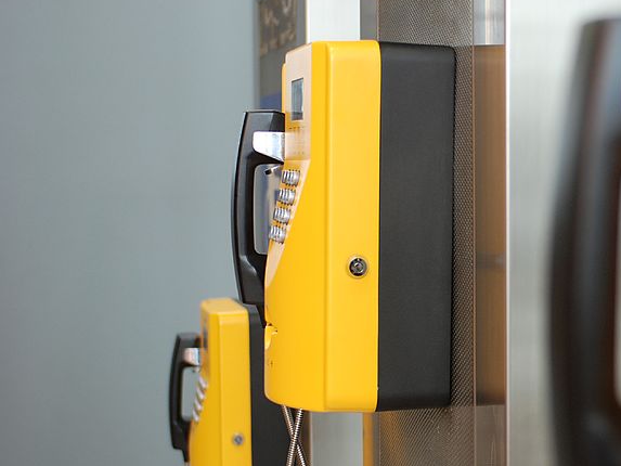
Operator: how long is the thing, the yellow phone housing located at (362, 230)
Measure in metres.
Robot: 0.39 metres
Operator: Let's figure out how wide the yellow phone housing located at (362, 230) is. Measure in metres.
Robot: 0.19 metres
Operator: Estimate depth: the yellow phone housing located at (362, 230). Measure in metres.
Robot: 1.86 metres
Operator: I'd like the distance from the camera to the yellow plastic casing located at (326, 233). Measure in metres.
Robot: 1.85 metres
